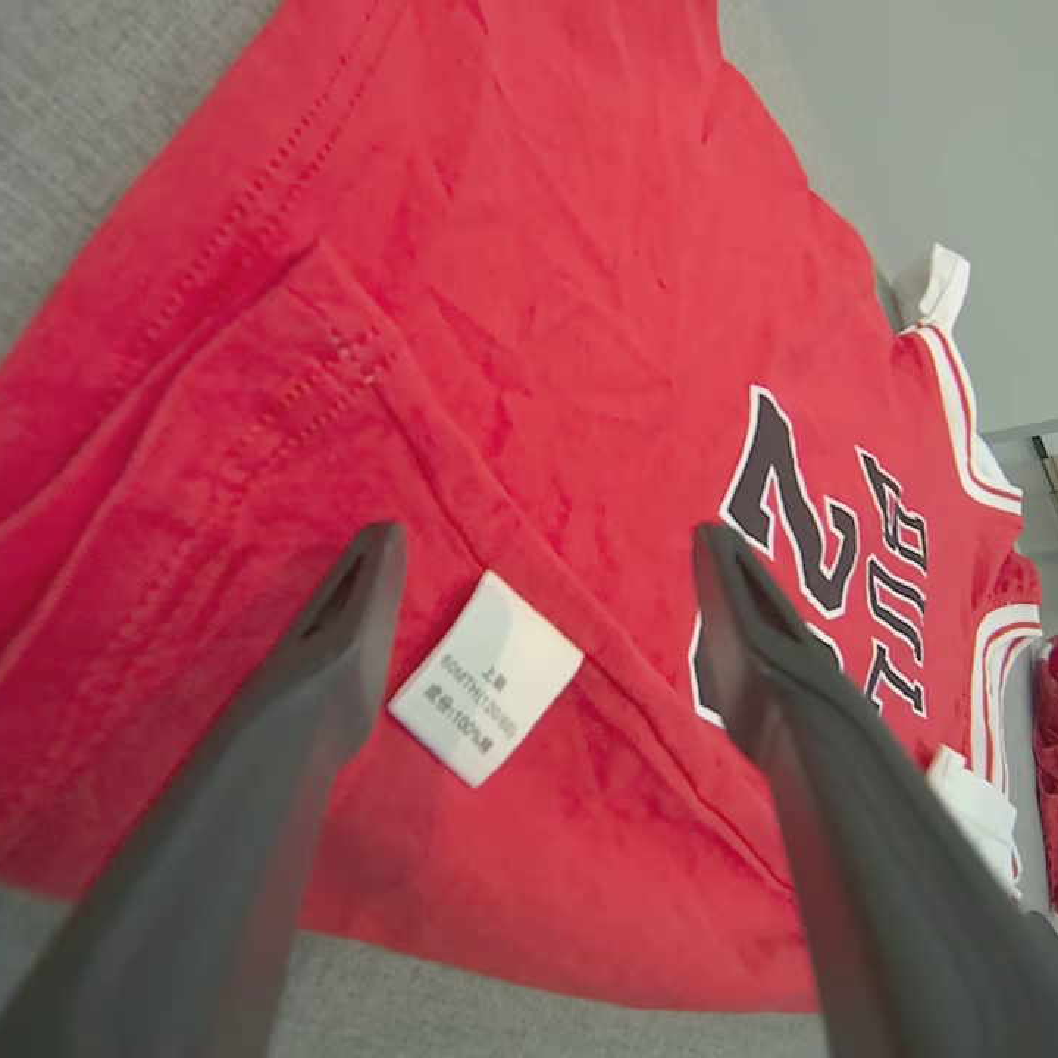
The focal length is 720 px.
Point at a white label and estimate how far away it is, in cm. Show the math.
Position in the image: (485, 700)
Endpoints: (430, 751), (537, 613)
Size in pixels = √((537 − 430)² + (751 − 613)²) = 175 px
Real size ≈ 3.0 cm
Distance = focal length × real size / size in pixels = 720 × 3.0 / 175 = 12.3 cm
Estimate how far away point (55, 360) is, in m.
0.086
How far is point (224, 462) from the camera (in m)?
0.094
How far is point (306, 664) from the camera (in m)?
0.077
